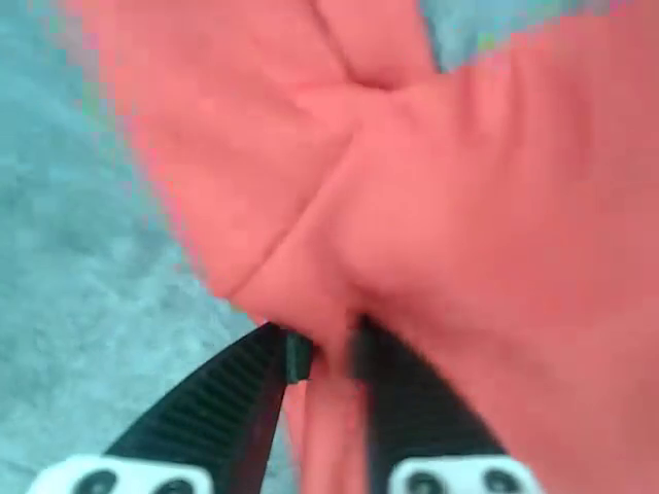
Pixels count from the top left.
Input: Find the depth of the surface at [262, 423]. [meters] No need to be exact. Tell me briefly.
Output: Roughly 0.10 m from the viewpoint.
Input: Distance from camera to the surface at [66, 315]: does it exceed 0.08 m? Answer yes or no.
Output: Yes.
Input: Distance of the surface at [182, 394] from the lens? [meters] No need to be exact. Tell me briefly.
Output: Close to 0.09 m.
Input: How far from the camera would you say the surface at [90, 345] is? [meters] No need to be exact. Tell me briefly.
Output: 0.15 m or so.
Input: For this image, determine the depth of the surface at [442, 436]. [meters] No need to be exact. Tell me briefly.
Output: The depth is 0.09 m.
